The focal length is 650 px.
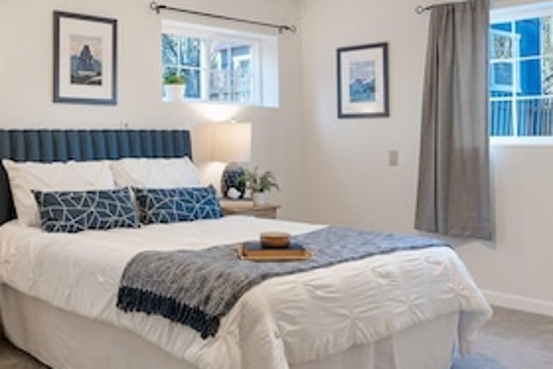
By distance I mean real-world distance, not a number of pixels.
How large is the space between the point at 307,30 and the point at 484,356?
333cm

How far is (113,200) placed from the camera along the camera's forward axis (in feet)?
11.9

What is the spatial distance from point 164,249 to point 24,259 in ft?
3.09

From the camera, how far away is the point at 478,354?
3.82m

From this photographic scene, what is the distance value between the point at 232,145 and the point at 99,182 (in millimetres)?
1313

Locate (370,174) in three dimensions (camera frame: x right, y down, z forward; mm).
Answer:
(757, -80, 5607)

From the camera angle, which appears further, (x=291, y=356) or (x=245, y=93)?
(x=245, y=93)

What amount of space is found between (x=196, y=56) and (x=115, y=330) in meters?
3.06

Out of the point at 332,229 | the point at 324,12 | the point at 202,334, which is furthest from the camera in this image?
the point at 324,12

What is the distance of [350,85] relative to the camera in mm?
5687

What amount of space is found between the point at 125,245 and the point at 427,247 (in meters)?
1.45

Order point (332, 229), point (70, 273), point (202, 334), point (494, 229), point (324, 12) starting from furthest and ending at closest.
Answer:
point (324, 12)
point (494, 229)
point (332, 229)
point (70, 273)
point (202, 334)

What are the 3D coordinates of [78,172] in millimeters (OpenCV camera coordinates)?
(-1221, -74, 3844)

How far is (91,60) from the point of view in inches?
169

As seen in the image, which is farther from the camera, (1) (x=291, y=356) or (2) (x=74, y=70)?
(2) (x=74, y=70)

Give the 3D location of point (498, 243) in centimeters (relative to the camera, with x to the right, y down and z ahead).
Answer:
(157, 43, 496)

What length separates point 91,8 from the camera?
169 inches

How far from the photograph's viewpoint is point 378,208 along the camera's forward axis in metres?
5.55

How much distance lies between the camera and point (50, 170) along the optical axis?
3.76 metres

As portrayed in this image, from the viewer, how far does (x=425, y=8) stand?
17.1ft

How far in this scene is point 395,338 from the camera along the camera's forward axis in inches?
118

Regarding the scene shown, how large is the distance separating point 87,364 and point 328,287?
50.0 inches

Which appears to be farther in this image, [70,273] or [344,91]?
[344,91]
